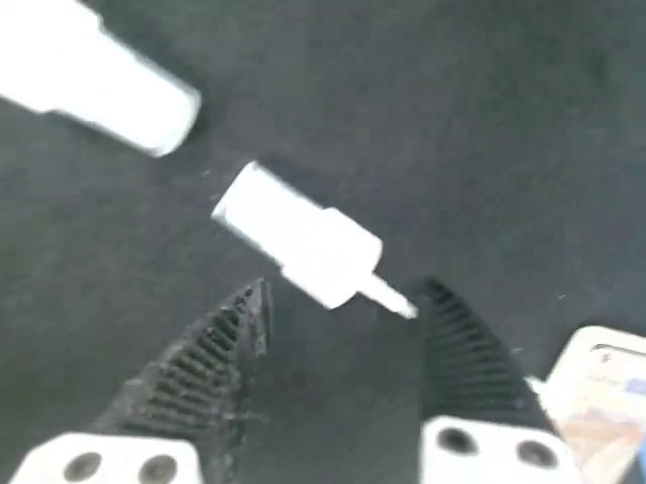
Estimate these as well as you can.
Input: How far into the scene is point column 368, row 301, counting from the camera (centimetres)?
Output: 15.3 cm, roughly.
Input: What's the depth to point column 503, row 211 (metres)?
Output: That's 0.156 m.
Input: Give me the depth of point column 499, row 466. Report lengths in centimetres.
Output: I'd estimate 7.1 cm.
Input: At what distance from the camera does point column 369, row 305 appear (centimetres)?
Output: 15.4 cm.
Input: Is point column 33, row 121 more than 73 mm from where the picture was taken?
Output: yes
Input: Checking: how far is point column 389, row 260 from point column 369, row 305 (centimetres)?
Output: Around 1.7 cm.
